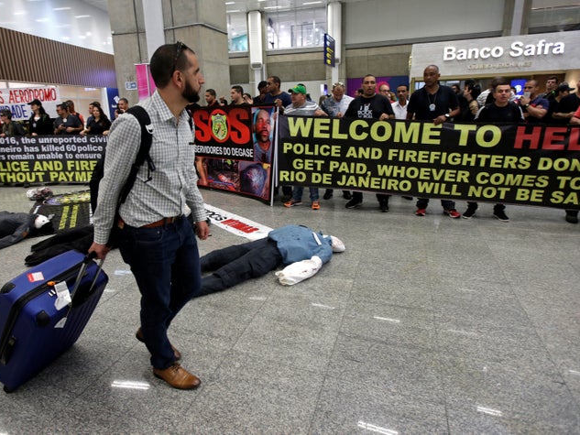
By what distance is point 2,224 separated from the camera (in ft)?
14.6

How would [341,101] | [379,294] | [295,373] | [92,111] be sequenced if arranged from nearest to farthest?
[295,373], [379,294], [341,101], [92,111]

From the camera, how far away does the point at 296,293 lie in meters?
3.07

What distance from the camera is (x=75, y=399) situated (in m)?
1.99

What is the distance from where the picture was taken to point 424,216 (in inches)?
208

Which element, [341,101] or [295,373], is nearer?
[295,373]

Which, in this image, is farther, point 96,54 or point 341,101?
point 96,54

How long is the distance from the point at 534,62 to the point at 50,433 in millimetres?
14732

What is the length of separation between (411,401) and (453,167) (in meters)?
3.90

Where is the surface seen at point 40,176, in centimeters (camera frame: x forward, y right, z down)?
(768, -512, -85)

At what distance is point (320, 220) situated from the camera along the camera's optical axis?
514cm

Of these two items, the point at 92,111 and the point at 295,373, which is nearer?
the point at 295,373

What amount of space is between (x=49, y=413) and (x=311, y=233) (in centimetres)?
244

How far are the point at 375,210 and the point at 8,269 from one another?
4.59 metres

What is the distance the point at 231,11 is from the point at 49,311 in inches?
825

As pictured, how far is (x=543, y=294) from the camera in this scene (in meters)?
3.01

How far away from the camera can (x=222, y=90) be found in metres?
9.21

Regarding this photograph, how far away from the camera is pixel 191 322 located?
2.68 metres

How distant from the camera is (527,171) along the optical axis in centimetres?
479

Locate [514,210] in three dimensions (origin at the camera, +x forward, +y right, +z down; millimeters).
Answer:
(5551, 3481, -114)

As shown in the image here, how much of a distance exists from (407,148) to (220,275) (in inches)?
132

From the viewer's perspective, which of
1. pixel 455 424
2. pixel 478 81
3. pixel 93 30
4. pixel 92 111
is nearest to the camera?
pixel 455 424

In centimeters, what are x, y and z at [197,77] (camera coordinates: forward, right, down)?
(174, -43, -66)
